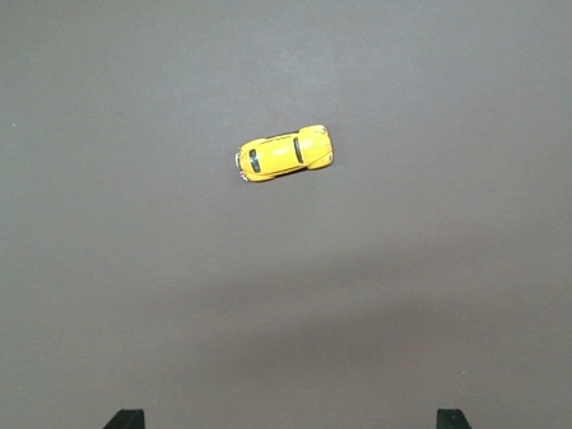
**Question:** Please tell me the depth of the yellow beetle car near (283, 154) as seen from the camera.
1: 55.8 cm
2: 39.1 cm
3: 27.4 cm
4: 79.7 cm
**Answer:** 1: 55.8 cm

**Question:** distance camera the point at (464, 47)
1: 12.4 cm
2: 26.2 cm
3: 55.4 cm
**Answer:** 3: 55.4 cm

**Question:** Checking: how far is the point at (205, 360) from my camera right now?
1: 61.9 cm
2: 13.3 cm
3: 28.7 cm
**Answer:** 1: 61.9 cm

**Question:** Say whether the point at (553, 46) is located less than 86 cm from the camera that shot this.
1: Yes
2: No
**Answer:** 1: Yes

